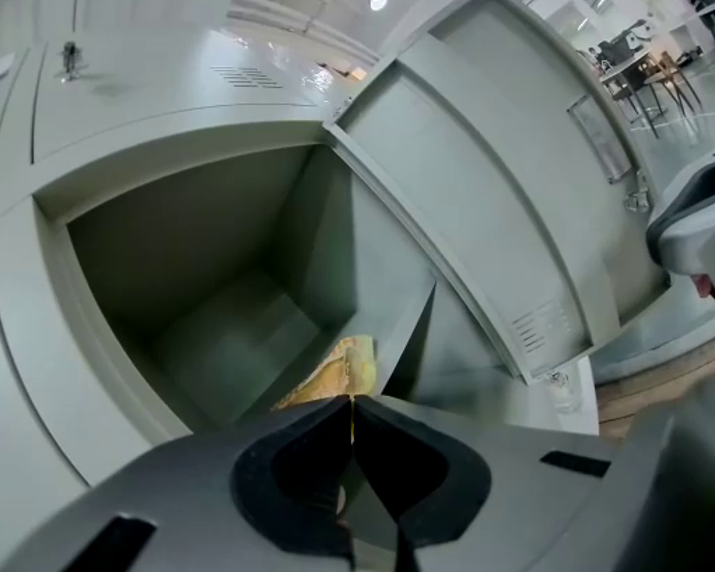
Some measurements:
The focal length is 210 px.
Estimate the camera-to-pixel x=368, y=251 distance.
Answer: approx. 0.318 metres
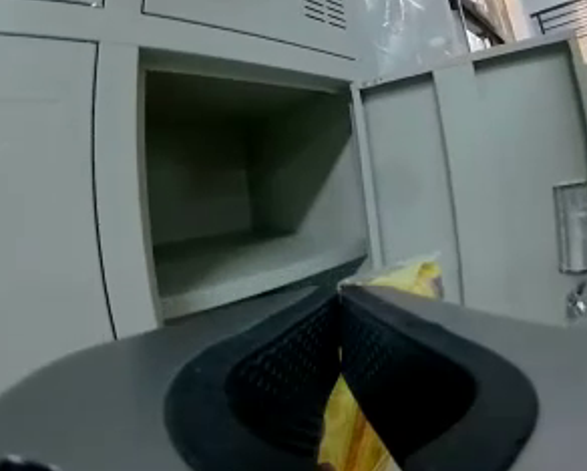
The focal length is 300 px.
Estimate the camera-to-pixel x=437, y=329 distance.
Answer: approx. 0.077 metres
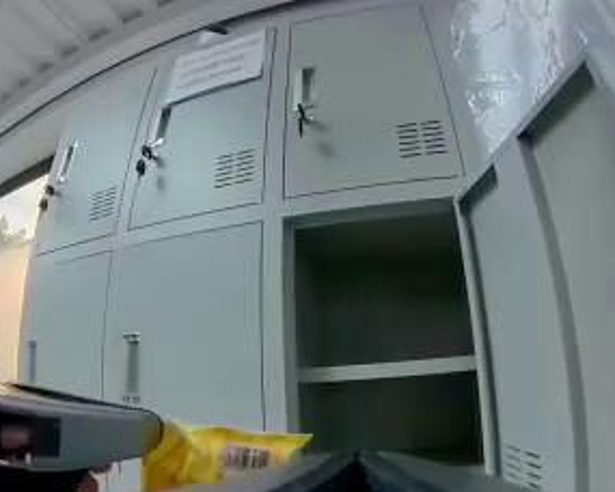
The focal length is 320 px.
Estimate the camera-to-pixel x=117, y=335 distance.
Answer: approx. 0.485 metres
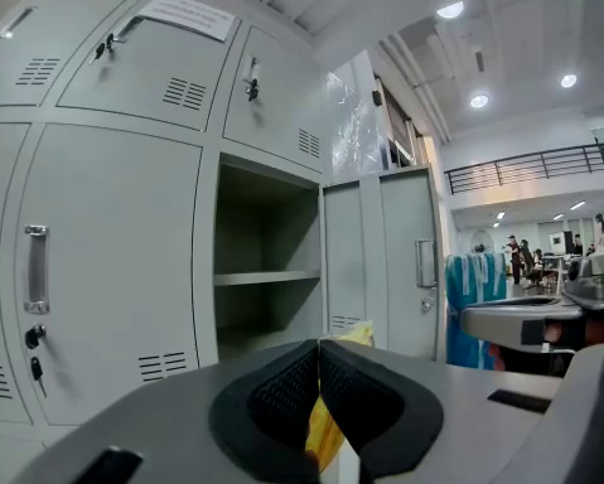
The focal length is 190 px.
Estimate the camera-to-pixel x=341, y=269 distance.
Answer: approx. 0.418 metres
